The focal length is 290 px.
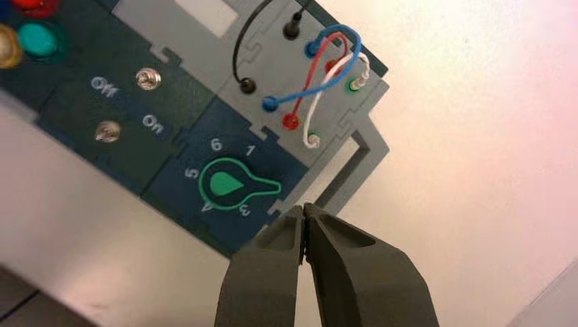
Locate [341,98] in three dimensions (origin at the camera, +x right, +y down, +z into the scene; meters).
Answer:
(0.045, -0.053, 0.242)

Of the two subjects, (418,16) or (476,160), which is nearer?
(418,16)

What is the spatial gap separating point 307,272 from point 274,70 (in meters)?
0.244

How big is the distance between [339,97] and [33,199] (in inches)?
13.69

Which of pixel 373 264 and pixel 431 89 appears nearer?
pixel 373 264

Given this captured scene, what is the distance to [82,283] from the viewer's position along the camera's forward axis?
1.111ft

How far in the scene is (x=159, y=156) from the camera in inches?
9.31

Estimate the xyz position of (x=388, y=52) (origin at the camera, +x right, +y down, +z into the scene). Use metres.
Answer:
(0.115, -0.125, 0.327)

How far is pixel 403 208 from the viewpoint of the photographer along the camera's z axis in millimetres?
360

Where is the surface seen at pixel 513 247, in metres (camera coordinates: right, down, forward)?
(0.301, 0.114, 0.382)

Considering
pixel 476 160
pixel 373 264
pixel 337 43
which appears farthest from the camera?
pixel 476 160

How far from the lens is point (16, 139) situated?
307mm

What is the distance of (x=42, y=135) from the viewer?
1.013 ft

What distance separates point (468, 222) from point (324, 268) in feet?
1.143

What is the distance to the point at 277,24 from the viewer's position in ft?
0.750

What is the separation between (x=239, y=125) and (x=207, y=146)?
32 millimetres

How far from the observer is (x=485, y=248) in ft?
1.240

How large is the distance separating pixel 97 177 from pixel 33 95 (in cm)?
12.3

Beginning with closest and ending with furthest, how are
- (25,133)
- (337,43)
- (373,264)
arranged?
(373,264), (337,43), (25,133)

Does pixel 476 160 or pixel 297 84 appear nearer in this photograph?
pixel 297 84

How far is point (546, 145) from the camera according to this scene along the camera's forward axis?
36.3cm

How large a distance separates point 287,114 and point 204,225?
119 millimetres

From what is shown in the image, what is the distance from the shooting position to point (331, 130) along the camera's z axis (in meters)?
0.246
